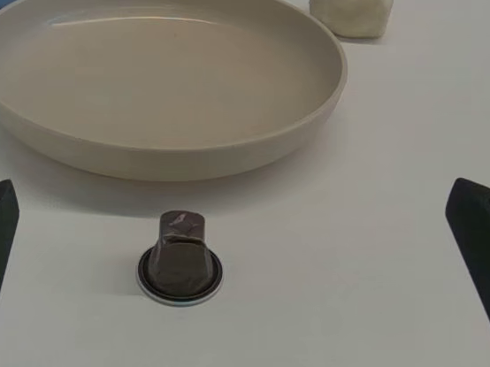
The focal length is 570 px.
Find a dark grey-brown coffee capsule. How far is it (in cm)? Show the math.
Position in the image: (180, 261)
Opposite edges: (164, 304), (204, 221)
Size in pixels = √((204 - 164)² + (304 - 221)²) = 92 px
Actual size ≈ 3.8 cm
Distance = focal length · actual size / size in pixels = 570 · 3.8 / 92 = 23.5 cm
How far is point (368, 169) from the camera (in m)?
0.303
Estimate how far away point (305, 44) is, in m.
0.355
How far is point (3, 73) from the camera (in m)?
0.334
